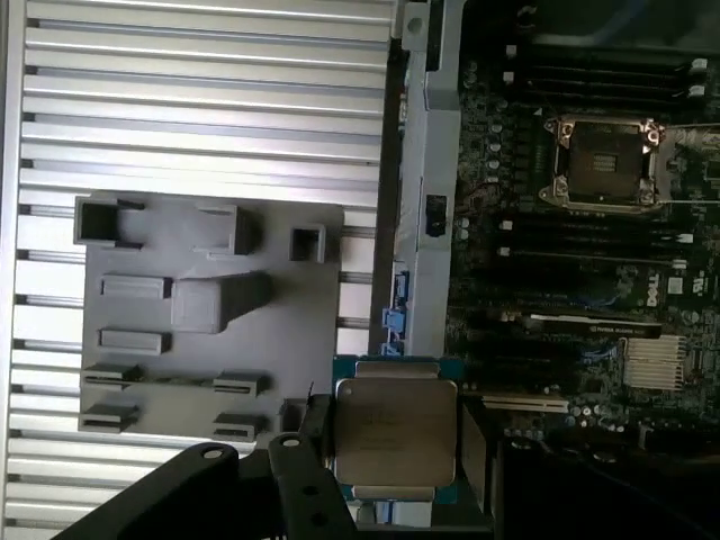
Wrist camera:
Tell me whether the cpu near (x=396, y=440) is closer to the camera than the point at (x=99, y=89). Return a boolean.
true
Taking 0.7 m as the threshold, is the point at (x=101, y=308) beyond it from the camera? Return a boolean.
false
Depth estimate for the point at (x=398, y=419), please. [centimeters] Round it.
approx. 16 cm
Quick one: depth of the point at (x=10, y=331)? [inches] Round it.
approx. 15 in
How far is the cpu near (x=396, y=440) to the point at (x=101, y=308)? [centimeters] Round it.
approx. 33 cm
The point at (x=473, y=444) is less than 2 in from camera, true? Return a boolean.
false
